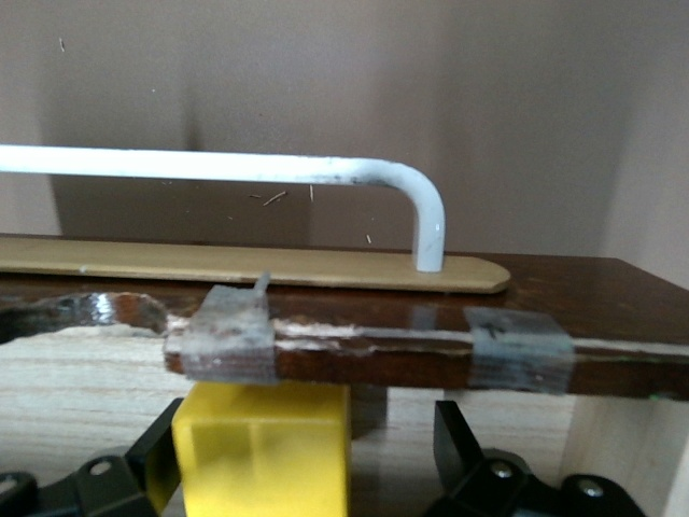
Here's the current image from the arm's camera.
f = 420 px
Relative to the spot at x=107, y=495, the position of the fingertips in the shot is higher.
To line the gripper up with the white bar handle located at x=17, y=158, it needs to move 7.9 centimeters left.
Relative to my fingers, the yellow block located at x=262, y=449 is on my left.
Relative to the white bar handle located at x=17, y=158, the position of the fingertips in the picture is lower.
